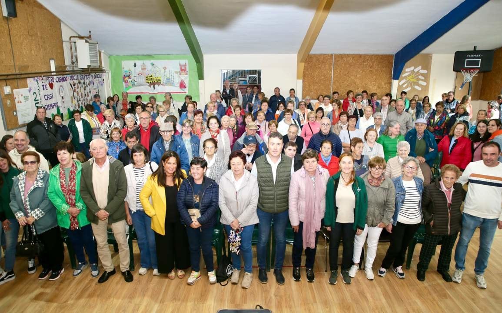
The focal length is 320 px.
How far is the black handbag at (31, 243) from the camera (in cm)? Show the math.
Endpoints: (29, 225), (29, 258)
Physical span: about 34.6 cm
Span in pixels = 258 - 225 = 33 px
Depth = focal length * physical span / span in pixels = 320 * 34.6 / 33 = 335.5 cm
